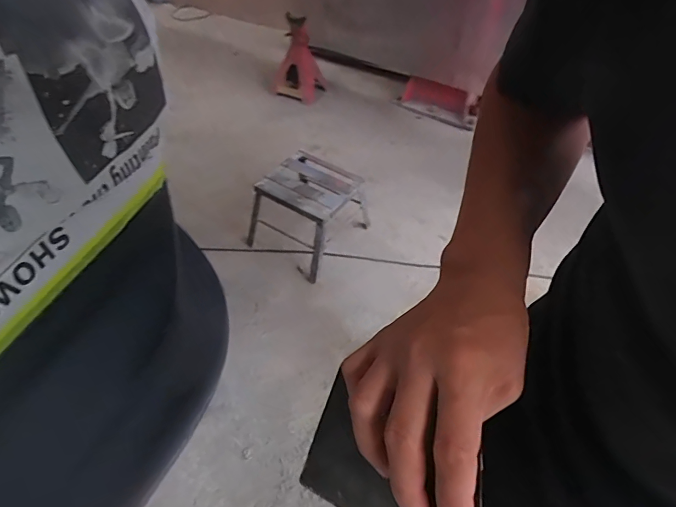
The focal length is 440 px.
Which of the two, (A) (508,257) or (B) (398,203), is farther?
(B) (398,203)

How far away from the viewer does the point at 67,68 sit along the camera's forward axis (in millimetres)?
249

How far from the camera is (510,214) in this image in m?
0.309

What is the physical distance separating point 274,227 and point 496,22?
1324 mm

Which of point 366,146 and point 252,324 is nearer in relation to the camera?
point 252,324

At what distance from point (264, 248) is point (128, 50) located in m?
1.216

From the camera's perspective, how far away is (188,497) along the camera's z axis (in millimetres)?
988

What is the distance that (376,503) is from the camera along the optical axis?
261mm

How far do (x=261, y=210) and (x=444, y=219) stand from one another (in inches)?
25.79

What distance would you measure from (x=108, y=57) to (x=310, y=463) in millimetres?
302

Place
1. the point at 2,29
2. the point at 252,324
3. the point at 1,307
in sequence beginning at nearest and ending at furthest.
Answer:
the point at 2,29 → the point at 1,307 → the point at 252,324

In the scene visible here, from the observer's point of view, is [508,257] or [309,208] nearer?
[508,257]

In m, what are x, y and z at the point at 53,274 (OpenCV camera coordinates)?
(-0.195, 0.014, 0.300)

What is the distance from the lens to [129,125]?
31.3 cm

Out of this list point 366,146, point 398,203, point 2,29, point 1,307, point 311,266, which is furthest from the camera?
point 366,146

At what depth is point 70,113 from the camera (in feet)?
0.865

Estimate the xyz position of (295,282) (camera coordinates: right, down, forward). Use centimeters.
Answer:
(-13.8, 9.6, 142.4)

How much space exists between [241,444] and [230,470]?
61 mm

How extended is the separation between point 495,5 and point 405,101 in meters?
0.560

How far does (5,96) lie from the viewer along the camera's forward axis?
0.747ft

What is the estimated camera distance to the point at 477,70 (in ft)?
6.619

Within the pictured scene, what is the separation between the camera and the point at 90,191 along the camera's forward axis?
29.1 centimetres

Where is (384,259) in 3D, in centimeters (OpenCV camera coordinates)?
(16.3, 2.2, 151.9)
